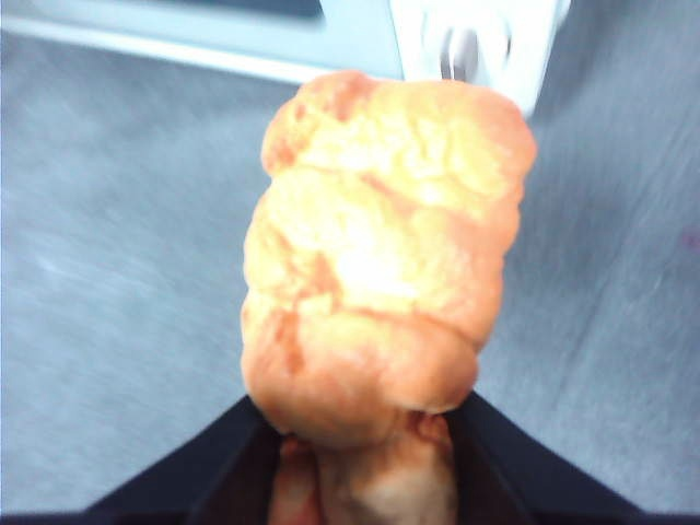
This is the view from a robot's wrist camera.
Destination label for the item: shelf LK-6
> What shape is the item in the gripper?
It is a lumpy, rounded oblong with bulging segments.
> what is the distance from camera to the point at <436, 37> minus the distance to the bread at <384, 263>
Measure in cm. Leave out the unit.
12.5
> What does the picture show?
A dark gripper holds a golden, bread-like item above a grey surface, with a pale object at the top edge.
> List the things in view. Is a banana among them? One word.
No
> I want to know how far the point at <417, 257> is from the point at <108, 273>. Measure in cm. Leave out the unit.
28.1
> Looking at this photo, what's the depth of the point at <108, 273> (cm)? Leave out the unit.
30.9
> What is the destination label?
Shelf LK-6
